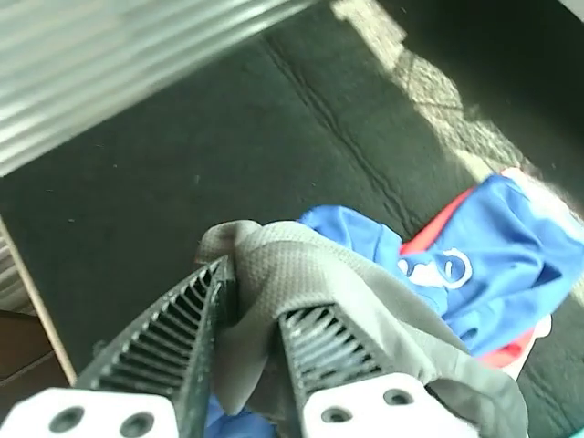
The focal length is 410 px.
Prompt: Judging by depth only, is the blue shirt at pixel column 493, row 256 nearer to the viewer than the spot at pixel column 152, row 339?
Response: No.

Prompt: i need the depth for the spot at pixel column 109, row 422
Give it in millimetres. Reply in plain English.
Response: The spot at pixel column 109, row 422 sits 69mm from the camera.

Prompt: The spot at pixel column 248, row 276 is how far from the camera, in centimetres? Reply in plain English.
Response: From the viewpoint of this photo, the spot at pixel column 248, row 276 is 12.3cm away.

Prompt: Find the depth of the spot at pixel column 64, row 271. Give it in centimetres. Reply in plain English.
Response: The distance between the lens and the spot at pixel column 64, row 271 is 38.4cm.

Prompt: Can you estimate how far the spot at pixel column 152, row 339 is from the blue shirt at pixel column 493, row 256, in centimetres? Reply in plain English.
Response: The blue shirt at pixel column 493, row 256 and the spot at pixel column 152, row 339 sit about 31.9cm from each other.

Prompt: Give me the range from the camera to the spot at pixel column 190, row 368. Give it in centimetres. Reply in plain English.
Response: The camera is separated from the spot at pixel column 190, row 368 by 8.7cm.

